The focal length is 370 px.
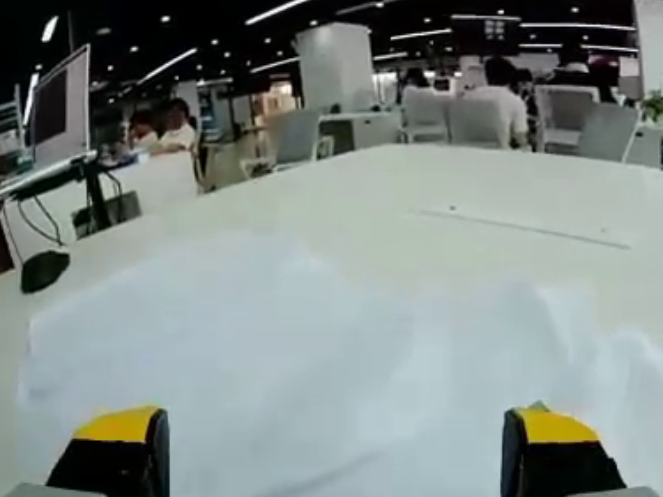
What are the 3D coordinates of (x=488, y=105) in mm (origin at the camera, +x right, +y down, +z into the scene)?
(956, -872, 2007)

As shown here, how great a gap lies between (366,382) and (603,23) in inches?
282.45

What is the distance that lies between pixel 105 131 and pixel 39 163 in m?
5.091

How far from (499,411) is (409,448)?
51 millimetres

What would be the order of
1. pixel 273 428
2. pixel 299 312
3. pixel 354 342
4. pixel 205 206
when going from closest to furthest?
pixel 273 428
pixel 354 342
pixel 299 312
pixel 205 206

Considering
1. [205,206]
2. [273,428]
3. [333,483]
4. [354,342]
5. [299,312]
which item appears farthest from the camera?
[205,206]

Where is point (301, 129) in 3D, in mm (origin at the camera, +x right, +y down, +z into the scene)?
(-206, -810, 2458)

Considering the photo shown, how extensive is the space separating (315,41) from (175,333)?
6.581 metres

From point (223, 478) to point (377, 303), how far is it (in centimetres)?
17.3

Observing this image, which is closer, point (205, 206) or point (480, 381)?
point (480, 381)

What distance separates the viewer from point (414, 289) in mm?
293

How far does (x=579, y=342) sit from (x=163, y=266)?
1.345ft

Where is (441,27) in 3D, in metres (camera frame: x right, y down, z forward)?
(1.755, -3.558, 5.053)

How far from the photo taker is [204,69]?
4.988 meters

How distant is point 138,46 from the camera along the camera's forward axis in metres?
4.655

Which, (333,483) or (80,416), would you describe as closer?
(333,483)

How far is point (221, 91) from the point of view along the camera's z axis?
16.454 feet

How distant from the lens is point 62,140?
67.0cm

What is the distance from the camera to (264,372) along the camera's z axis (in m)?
0.217

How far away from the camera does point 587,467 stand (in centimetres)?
6.3

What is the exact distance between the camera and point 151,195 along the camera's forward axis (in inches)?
76.49

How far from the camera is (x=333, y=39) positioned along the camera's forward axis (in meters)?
5.744

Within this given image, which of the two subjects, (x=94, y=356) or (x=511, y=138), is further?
(x=511, y=138)
